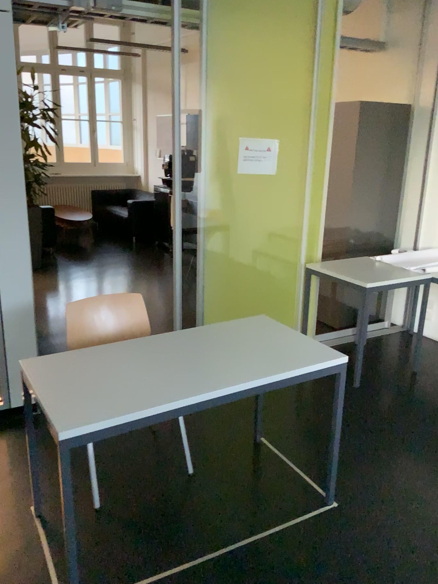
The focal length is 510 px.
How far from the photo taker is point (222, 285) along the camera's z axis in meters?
3.58

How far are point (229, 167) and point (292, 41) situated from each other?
912 mm

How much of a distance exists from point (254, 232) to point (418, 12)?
7.39ft

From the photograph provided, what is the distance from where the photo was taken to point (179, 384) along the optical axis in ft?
6.16

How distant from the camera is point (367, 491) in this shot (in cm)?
244

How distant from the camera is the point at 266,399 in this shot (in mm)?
3305

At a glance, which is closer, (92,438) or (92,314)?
(92,438)

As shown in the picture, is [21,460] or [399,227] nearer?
[21,460]

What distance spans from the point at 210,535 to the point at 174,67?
2516 mm

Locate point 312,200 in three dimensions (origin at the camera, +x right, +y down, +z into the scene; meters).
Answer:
(0.67, -0.65, 3.70)

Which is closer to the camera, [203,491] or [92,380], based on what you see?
[92,380]

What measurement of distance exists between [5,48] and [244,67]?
1.42 m

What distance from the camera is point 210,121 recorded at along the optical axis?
10.5ft

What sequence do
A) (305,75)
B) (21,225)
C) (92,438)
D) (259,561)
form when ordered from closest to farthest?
1. (92,438)
2. (259,561)
3. (21,225)
4. (305,75)

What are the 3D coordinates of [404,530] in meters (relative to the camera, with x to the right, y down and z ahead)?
(0.78, 1.01, 2.20)

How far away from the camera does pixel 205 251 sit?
3.44 metres

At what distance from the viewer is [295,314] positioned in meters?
3.96

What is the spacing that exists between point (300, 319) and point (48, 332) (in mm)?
2110

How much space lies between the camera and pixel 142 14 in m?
3.27

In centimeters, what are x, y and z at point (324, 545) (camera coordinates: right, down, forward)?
(43, 103, 212)

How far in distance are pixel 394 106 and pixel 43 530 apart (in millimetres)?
3795

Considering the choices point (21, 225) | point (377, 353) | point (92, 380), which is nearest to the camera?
point (92, 380)

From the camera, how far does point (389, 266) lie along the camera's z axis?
149 inches
